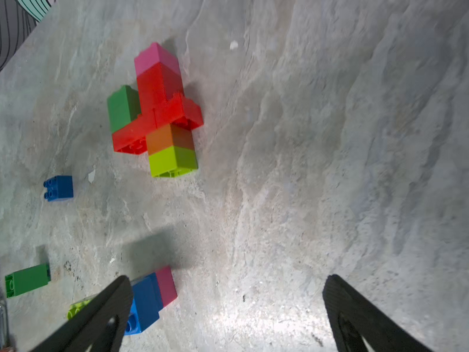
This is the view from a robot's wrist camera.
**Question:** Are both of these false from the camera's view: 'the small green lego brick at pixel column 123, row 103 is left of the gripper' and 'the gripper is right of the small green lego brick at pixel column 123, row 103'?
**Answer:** No

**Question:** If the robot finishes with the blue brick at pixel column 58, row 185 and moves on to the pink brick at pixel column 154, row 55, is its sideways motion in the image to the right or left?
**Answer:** Right

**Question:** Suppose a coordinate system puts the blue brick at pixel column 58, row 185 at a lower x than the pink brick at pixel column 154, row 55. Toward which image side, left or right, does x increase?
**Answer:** Right

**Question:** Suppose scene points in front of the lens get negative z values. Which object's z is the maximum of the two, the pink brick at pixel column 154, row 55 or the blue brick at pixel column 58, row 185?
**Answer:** The pink brick

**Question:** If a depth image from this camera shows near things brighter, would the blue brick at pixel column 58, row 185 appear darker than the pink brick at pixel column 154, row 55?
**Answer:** Yes

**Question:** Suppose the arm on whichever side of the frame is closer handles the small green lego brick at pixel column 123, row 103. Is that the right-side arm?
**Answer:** No

